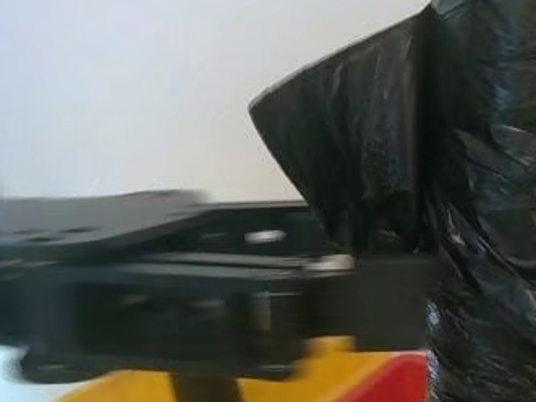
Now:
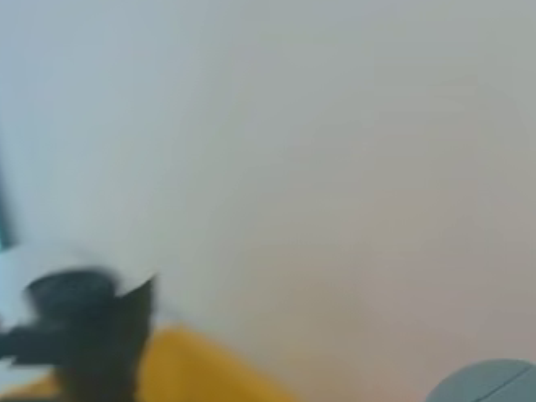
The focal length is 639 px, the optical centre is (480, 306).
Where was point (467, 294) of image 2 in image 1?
hidden
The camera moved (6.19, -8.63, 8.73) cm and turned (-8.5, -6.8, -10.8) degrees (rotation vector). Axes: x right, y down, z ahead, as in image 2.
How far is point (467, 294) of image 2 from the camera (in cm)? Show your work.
Same point in image 1: hidden, so can't triangulate
Estimated depth ≈ 43.6 cm
